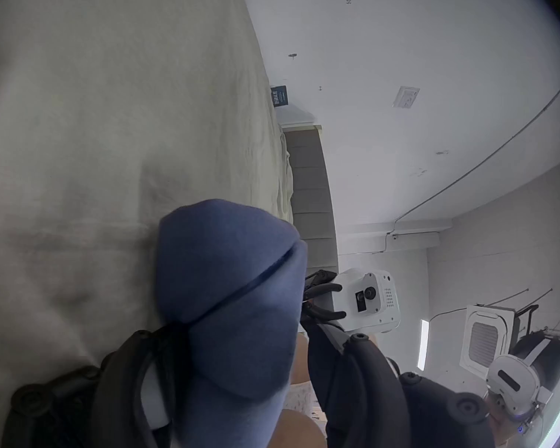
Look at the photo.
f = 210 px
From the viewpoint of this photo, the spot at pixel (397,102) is 1.2 m away.
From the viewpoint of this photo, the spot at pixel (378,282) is 0.2 m away.
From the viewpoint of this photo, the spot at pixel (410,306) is 5.0 m away.
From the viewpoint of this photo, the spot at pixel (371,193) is 3.0 m away.
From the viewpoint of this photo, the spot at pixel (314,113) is 1.4 m away.
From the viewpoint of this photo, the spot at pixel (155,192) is 0.1 m away.
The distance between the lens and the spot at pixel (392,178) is 2.5 m.
